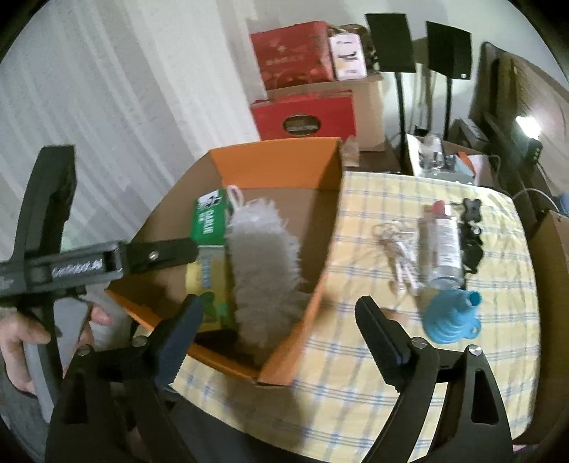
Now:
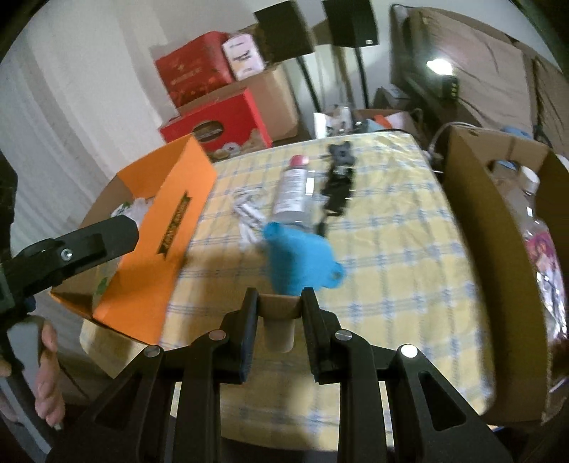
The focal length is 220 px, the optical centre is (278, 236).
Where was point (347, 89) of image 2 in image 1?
[428, 112]
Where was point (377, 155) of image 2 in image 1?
[492, 217]
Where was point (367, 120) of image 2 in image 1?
[454, 156]
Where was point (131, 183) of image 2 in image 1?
[225, 168]
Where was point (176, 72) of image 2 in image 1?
[274, 53]
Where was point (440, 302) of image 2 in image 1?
[522, 355]
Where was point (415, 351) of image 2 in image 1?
on the gripper
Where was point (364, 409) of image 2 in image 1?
on the gripper
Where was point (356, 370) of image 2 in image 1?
on the gripper
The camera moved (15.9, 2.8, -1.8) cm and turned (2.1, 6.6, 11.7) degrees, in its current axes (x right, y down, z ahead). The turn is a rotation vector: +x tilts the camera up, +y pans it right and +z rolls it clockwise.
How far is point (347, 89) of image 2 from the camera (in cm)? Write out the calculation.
Same point in image 1: (428, 112)
Lens distortion: too large to triangulate
Depth ≈ 85.1 cm
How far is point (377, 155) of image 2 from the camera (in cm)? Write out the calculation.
Same point in image 1: (492, 217)
Lens distortion: too large to triangulate
Depth ≈ 27.9 cm
